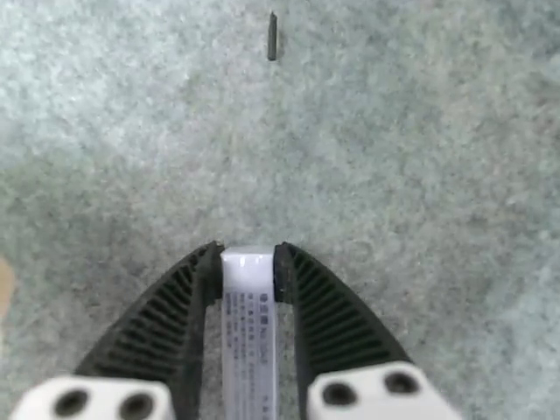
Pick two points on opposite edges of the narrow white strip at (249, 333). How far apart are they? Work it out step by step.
Physical size ≈ 1.6 cm
Endpoints: (221, 333), (276, 333)
Apparent size = 276 - 221 = 55 px
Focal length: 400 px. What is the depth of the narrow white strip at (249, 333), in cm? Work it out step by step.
Distance from the camera = focal length · physical size / apparent size = 400 · 1.6 / 55 = 11.6 cm
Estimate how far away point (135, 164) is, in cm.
12.0
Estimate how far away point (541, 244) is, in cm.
11.9
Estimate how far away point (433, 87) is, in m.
0.115
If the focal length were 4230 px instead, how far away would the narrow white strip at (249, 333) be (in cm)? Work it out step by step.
Distance from the camera = focal length · physical size / apparent size = 4230 · 1.6 / 55 = 123.1 cm
